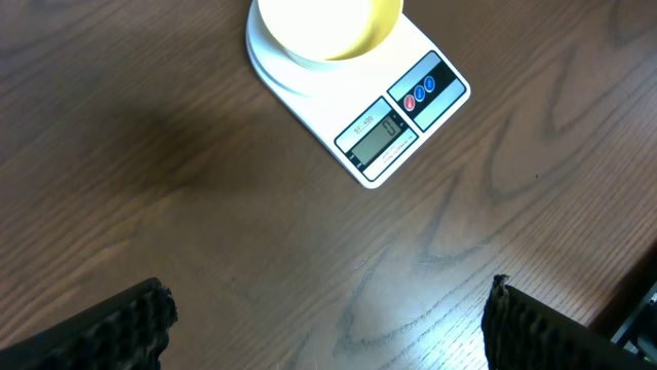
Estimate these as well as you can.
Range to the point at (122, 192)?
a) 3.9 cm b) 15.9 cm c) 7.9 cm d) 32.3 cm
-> d) 32.3 cm
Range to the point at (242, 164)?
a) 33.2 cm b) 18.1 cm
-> a) 33.2 cm
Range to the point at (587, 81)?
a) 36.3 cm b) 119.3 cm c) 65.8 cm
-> a) 36.3 cm
